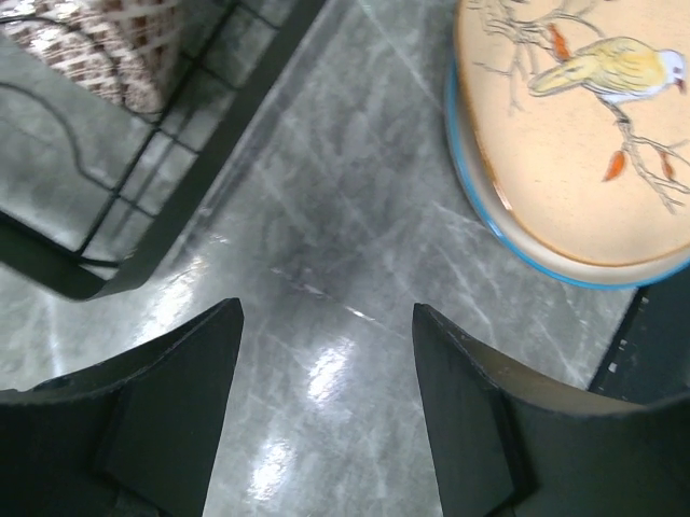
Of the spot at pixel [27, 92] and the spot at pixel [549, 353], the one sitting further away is the spot at pixel [549, 353].
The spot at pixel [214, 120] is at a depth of 21.9 centimetres.
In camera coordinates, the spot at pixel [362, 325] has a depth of 23.8 centimetres.
